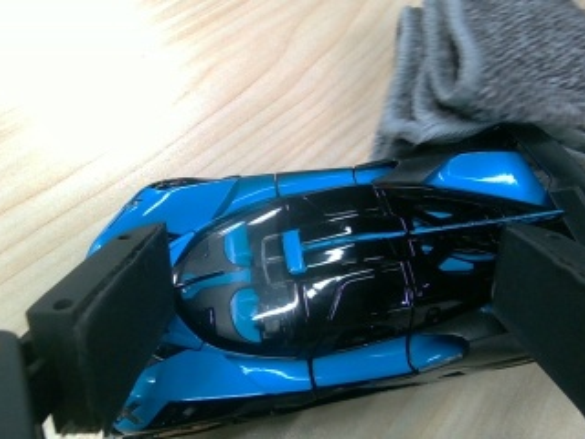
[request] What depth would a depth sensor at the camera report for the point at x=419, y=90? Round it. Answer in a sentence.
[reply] Relative to the camera, the point at x=419, y=90 sits at a depth of 5 inches.
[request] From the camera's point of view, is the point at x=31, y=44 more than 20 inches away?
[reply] no
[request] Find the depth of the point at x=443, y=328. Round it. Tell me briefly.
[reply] The depth of the point at x=443, y=328 is 4 inches.
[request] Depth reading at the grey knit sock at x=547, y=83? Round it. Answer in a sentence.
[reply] The grey knit sock at x=547, y=83 is at a depth of 5 inches.
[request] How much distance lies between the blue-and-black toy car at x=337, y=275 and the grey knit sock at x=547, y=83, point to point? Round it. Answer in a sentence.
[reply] The real-world distance between the blue-and-black toy car at x=337, y=275 and the grey knit sock at x=547, y=83 is approximately 4 inches.
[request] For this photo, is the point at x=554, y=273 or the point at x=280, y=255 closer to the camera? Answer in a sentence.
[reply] The point at x=554, y=273 and the point at x=280, y=255 differ in depth, and the closer of them is the point at x=554, y=273.
